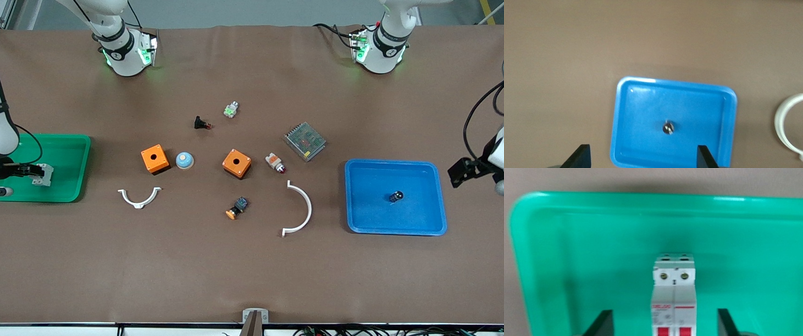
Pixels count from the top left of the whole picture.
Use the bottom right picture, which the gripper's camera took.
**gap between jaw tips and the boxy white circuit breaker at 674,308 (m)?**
Approx. 0.009 m

